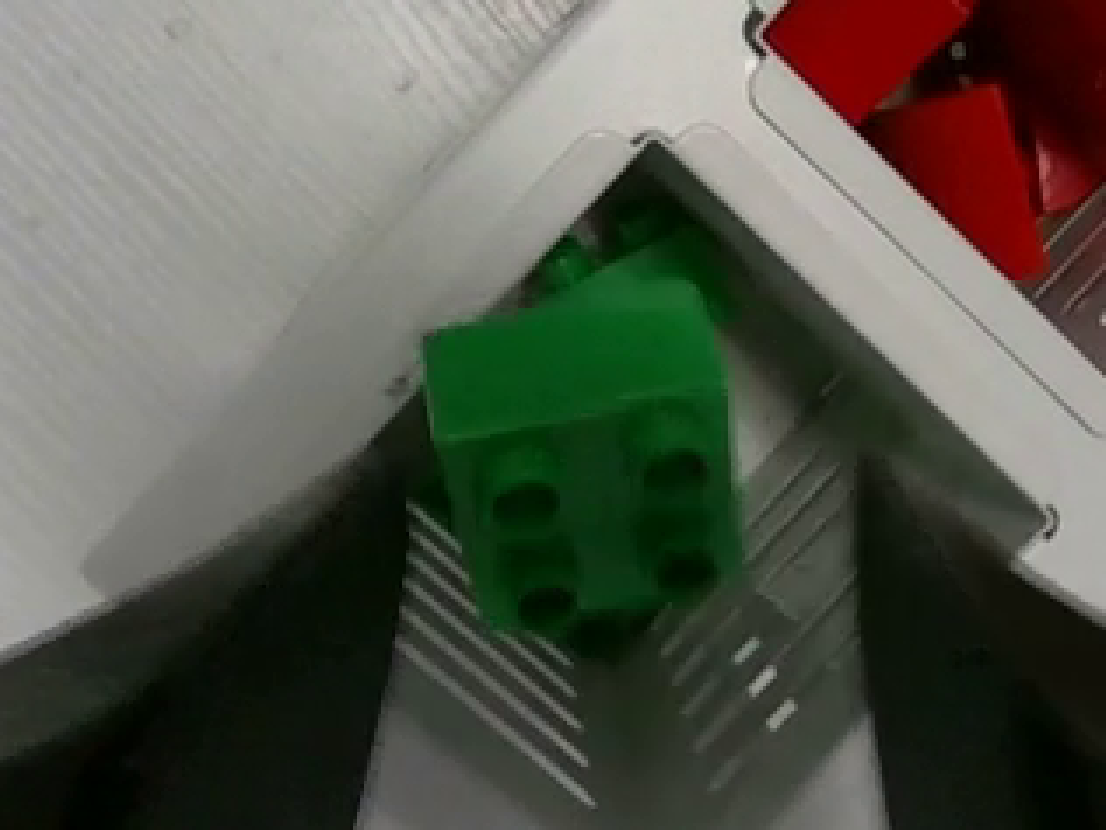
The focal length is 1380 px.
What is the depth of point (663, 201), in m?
0.246
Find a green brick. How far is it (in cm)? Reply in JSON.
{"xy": [582, 411], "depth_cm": 14.0}
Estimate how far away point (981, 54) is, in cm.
23.7
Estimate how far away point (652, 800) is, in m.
0.207
